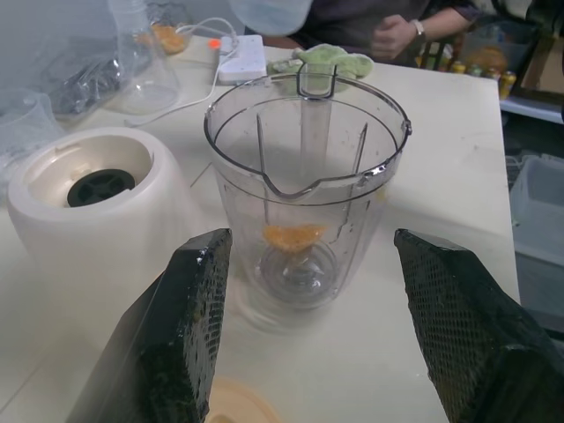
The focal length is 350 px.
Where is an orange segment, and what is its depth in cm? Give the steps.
Pixel: (293, 240)
Edges: (266, 240), (320, 238)
Apparent span = sqrt((320 - 266)^2 + (240 - 238)^2) = 54 px
True span: about 3.4 cm
Distance = focal length * true span / apparent span = 350 * 3.4 / 54 = 22.0 cm
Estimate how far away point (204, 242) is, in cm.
8.3
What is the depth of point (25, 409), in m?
0.271
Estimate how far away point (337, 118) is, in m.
0.266
